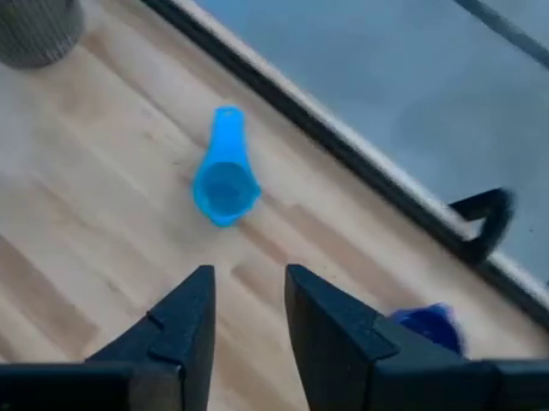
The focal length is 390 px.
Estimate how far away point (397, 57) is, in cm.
147.6
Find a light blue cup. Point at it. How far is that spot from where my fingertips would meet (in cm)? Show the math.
Where the fingertips would meet: at (256, 280), depth ≈ 10.9 cm
Light blue cup: at (225, 187), depth ≈ 42.9 cm
Ahead = object depth - fingertip depth = 42.9 - 10.9 = 32.0 cm
Right of the fingertips ≈ -0.3 cm
Down from the fingertips ≈ -4.7 cm
Total distance = √(ahead² + right² + down²) = √(32.0² + (-0.3)² + (-4.7)²) = 32.3 cm
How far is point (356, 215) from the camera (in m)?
0.453
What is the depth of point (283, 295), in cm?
43.1
